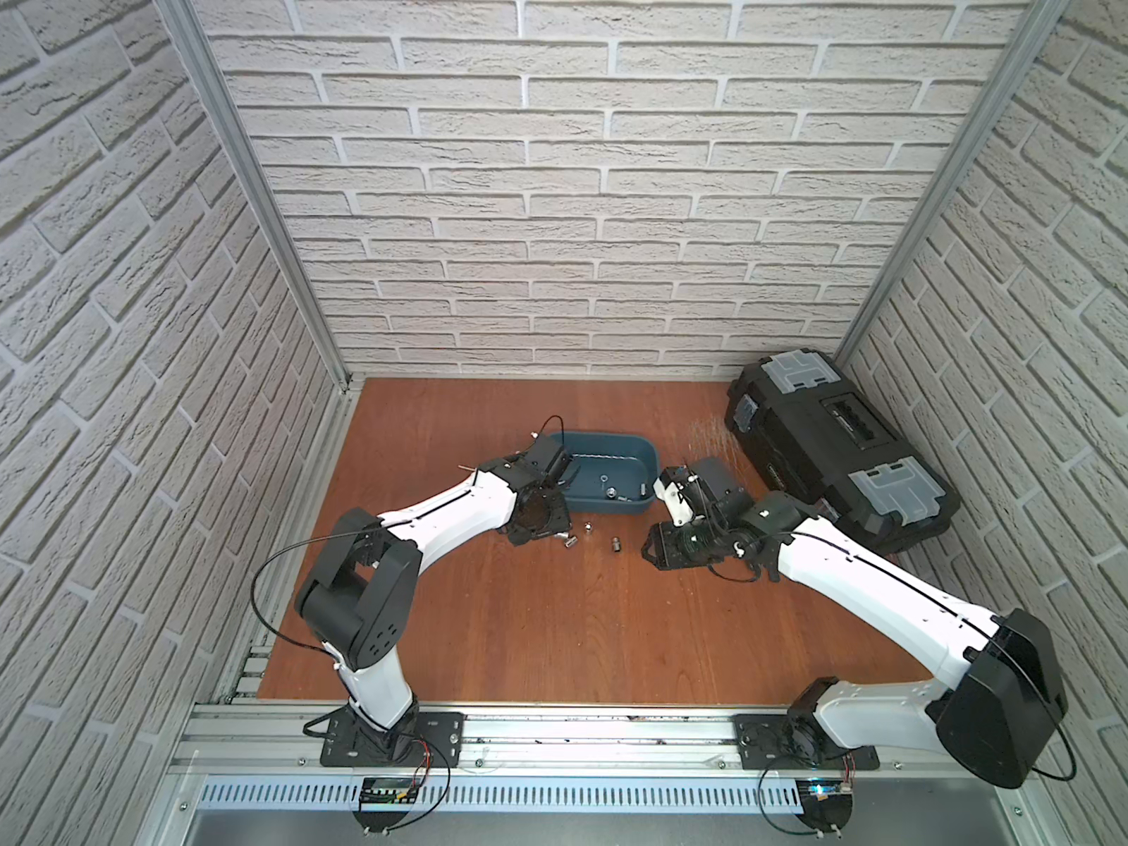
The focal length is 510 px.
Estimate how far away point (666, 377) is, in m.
1.256
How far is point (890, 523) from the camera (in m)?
0.800
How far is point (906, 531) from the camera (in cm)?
80.4
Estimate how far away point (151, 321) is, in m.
0.679
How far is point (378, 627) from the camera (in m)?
0.465
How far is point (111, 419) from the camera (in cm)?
61.8
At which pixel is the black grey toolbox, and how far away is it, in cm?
(804, 428), 93.0 cm
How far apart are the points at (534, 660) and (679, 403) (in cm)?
64.7
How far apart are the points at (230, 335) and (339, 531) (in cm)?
55.1
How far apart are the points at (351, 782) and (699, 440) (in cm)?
86.0
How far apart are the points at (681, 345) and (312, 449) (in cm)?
87.5
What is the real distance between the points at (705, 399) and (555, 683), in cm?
71.1
